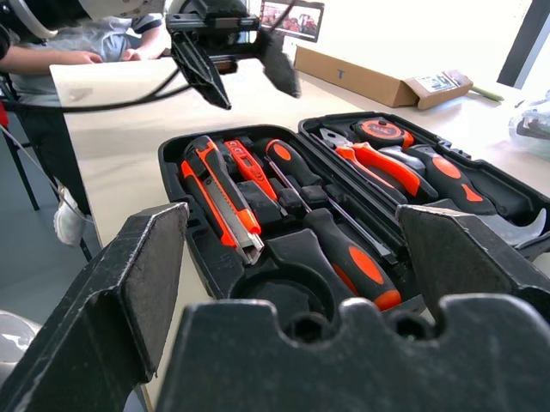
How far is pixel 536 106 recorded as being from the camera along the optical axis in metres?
0.41

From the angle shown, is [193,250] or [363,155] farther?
[363,155]

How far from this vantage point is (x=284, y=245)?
20.8 centimetres

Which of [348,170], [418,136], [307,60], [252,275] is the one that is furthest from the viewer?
[307,60]

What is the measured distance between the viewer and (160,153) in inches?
11.23

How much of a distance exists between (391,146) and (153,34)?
3.310ft

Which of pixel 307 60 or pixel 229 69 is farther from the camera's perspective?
pixel 307 60

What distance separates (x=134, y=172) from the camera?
32.6 cm

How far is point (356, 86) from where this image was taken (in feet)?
1.89

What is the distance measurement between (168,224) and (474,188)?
0.29 m

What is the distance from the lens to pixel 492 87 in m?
0.60

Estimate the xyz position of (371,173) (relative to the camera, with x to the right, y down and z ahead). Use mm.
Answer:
(84, -27, 279)

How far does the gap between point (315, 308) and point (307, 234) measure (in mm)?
49

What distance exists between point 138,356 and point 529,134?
0.52m

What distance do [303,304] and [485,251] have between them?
130 millimetres

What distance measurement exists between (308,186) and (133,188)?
16.0 centimetres

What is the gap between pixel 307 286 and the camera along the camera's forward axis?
0.19 m

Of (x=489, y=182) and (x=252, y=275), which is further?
(x=489, y=182)

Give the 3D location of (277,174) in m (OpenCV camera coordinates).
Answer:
(0.006, -0.027, 0.288)

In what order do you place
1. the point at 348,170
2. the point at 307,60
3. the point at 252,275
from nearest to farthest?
the point at 252,275, the point at 348,170, the point at 307,60

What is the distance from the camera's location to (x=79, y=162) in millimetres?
338

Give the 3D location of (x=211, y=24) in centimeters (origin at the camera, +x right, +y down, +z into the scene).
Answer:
(-4.9, -15.4, 28.4)

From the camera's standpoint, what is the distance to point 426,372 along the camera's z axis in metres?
0.04
